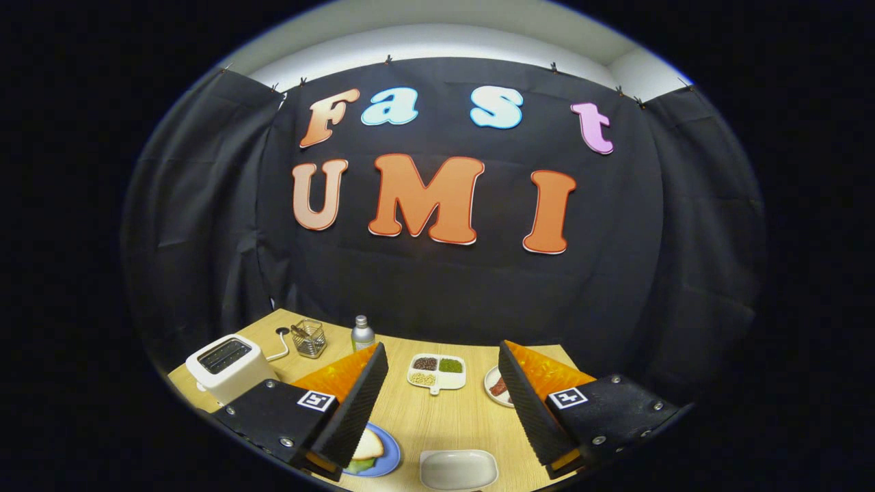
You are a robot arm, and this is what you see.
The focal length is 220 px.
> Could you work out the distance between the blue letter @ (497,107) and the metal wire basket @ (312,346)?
106.9 centimeters
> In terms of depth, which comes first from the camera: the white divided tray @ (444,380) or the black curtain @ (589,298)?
The white divided tray
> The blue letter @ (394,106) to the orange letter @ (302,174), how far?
49.9 centimeters
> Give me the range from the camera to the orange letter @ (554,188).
63.9 centimeters
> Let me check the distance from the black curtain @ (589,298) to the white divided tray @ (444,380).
59.8 centimeters
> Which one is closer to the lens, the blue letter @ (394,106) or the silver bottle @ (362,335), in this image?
The silver bottle
